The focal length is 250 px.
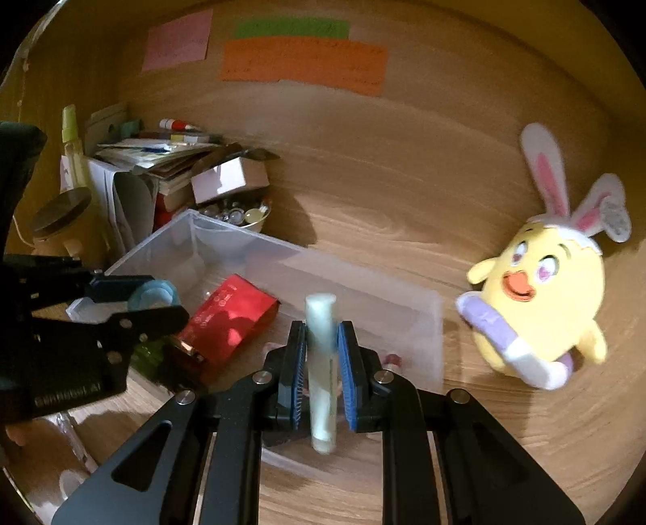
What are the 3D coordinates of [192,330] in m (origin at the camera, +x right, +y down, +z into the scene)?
(-0.110, 0.055, 0.194)

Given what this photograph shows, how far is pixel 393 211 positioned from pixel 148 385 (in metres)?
0.321

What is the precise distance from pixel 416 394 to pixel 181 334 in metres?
0.196

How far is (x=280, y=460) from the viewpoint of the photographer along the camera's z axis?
8.9cm

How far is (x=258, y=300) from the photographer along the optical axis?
21.7 cm

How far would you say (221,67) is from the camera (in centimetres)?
23.0

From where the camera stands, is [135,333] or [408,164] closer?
[135,333]

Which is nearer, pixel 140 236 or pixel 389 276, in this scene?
pixel 389 276

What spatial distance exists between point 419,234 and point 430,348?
0.179 metres

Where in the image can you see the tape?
(155, 293)

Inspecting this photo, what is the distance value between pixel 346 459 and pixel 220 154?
315 mm

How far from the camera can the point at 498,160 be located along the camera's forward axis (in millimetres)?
213

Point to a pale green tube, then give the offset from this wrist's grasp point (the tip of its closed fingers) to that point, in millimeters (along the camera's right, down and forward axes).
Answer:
(320, 363), offset (0, 11, -10)

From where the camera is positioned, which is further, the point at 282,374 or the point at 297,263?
the point at 297,263

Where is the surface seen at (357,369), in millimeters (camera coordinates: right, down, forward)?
(13, 34, 79)

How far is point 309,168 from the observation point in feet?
0.958

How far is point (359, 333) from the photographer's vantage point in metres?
0.240

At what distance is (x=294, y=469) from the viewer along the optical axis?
87 millimetres

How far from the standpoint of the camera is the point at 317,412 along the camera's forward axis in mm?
124
